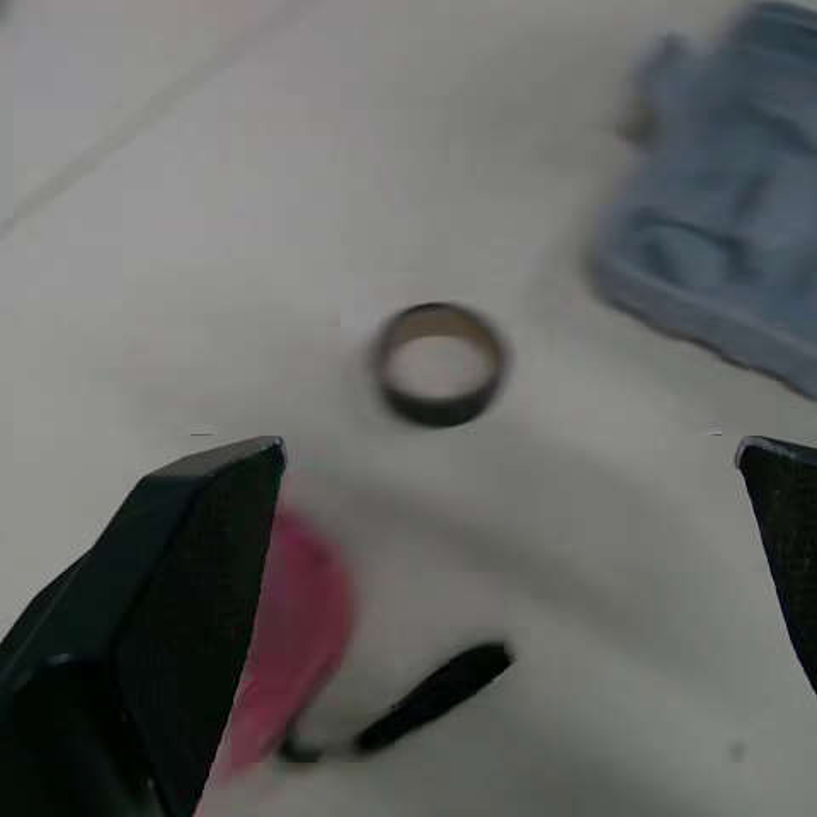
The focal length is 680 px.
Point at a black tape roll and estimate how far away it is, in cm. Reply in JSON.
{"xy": [428, 319], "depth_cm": 22.3}
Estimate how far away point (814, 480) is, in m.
0.08
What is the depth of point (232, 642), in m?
0.08
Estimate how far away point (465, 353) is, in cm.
21.8
